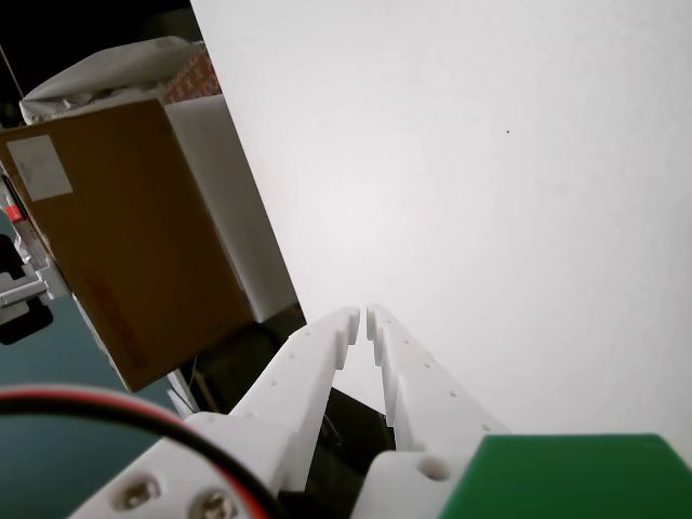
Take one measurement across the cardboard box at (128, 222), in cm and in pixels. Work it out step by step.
True size ≈ 44.3 cm
Edge pixels: (72, 117), (199, 351)
Size in the image = sqrt((199 - 72)^2 + (351 - 117)^2) = 266 px
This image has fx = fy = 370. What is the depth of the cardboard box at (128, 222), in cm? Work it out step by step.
Distance = focal length * true size / size in the image = 370 * 44.3 / 266 = 61.6 cm
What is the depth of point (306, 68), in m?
0.288
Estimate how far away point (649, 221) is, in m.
0.171
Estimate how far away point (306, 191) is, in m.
0.361
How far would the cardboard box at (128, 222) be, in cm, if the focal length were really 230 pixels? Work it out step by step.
Distance = focal length * true size / size in the image = 230 * 44.3 / 266 = 38.3 cm
